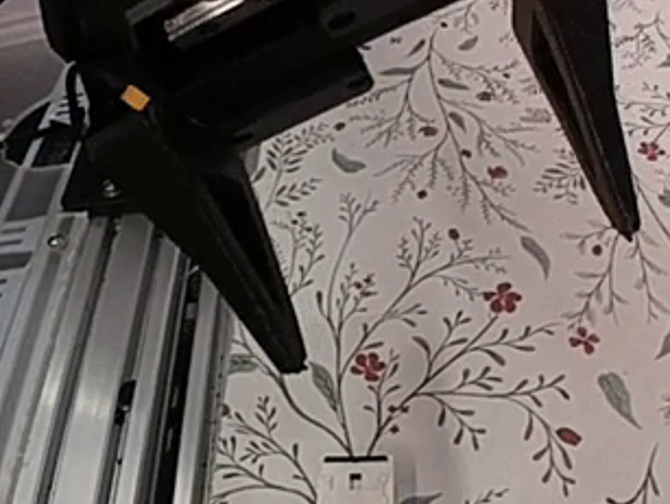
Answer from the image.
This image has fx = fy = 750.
Ranking the point at (396, 304) and the point at (607, 208) by depth, the farther comes out as the point at (396, 304).
Measured in 3D, the distance from the point at (607, 208) to the point at (605, 75) is 36 millimeters.
Measured from the camera, the point at (38, 402) is 333 millimeters away.
The range from the camera to the point at (177, 396) is 335 millimeters.
The vector from the point at (396, 304) to the point at (77, 164) has a length of 231 millimeters.
